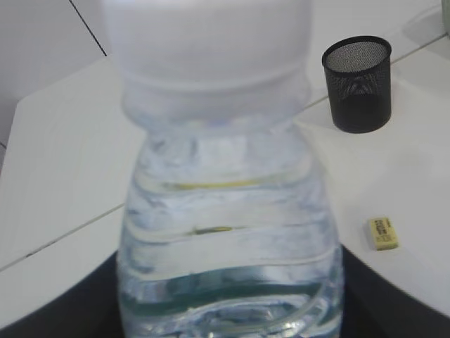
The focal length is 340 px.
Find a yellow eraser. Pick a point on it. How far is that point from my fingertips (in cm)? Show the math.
Where the fingertips would meet: at (232, 248), depth ≈ 12.0 cm
Yellow eraser: at (383, 234), depth ≈ 36.4 cm
Forward = object depth - fingertip depth = 36.4 - 12.0 = 24.4 cm
Right of the fingertips ≈ 16.3 cm
Down from the fingertips ≈ 4.8 cm
Total distance = sqrt(forward^2 + right^2 + down^2) = sqrt(24.4^2 + 16.3^2 + 4.8^2) = 29.7 cm
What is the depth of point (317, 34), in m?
0.71
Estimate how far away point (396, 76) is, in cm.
54.4
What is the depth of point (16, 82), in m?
0.95
